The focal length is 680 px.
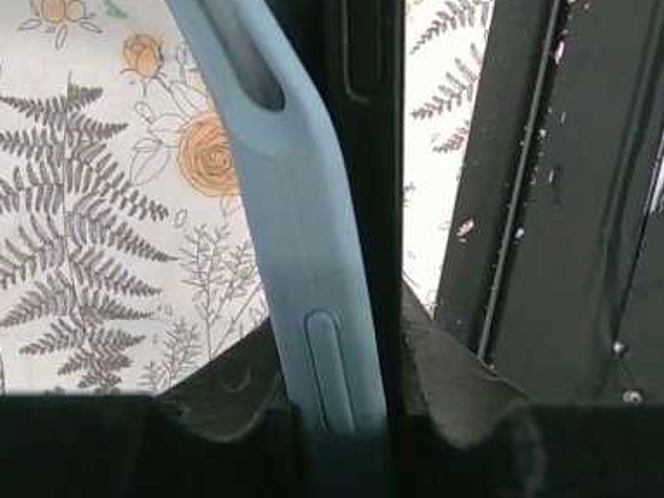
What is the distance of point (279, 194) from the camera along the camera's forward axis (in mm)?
67

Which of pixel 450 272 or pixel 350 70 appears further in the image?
pixel 450 272

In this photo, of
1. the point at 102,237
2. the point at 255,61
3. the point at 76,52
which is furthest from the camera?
the point at 102,237

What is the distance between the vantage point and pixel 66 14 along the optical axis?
30.0 centimetres

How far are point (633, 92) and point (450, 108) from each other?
0.286 feet

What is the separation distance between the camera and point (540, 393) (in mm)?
345

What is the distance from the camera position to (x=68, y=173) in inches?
12.53

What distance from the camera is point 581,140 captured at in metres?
0.313

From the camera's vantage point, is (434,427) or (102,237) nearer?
(434,427)

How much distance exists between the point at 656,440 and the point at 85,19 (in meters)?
0.317

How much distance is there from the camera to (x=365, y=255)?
0.074 metres

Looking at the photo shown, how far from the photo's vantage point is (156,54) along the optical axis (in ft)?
0.999

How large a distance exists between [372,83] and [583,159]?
276 millimetres

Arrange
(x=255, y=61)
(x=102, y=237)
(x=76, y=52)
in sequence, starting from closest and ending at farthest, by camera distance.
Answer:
(x=255, y=61), (x=76, y=52), (x=102, y=237)

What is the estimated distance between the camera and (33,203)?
32.2 centimetres

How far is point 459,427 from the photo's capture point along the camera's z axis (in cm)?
6.6

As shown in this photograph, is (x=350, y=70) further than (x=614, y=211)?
No

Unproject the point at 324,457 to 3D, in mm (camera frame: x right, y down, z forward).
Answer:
(-1, 24, 80)

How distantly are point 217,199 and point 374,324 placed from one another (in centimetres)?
25.2

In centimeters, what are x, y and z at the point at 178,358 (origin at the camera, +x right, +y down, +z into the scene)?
(-7.5, 5.4, 34.2)

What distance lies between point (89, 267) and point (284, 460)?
0.273 m

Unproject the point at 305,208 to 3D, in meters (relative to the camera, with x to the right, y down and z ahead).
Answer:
(-0.003, -0.004, 0.067)
